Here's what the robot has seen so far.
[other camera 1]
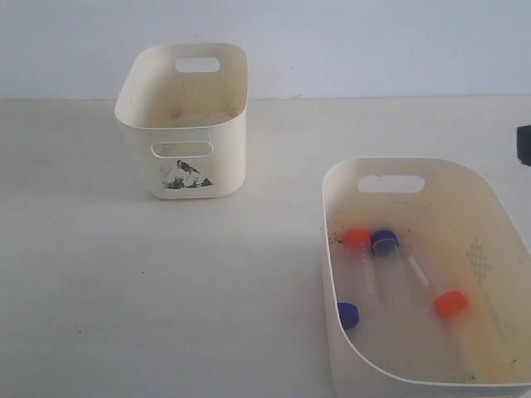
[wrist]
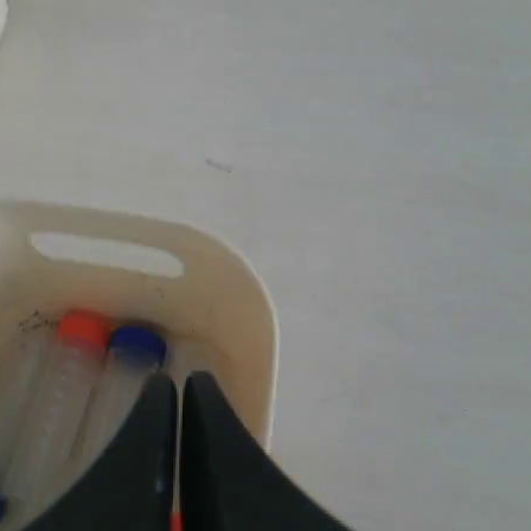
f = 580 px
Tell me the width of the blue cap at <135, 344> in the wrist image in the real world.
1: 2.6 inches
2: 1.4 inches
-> 2
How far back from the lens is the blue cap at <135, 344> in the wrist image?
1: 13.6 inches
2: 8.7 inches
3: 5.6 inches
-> 1
